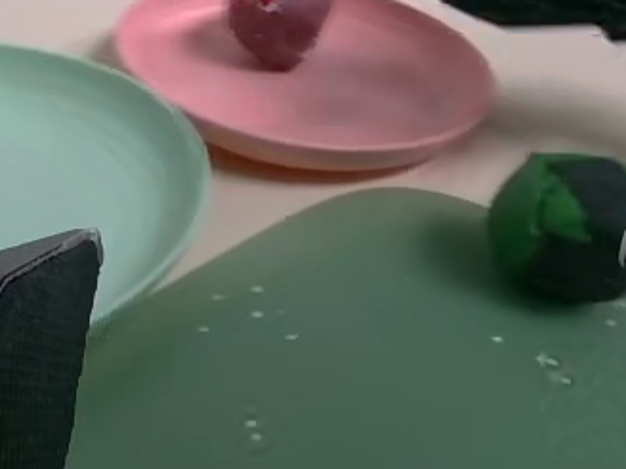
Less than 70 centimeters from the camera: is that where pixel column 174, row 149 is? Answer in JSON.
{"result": true}
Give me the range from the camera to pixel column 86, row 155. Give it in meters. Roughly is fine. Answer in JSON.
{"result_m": 0.31}
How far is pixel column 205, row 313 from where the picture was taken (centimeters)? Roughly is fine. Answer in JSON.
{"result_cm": 25}
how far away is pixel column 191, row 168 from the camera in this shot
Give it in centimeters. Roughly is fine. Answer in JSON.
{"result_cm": 30}
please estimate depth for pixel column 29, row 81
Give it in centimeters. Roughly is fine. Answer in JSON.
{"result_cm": 34}
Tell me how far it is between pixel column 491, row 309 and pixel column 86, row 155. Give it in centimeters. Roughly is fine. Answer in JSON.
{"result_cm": 17}
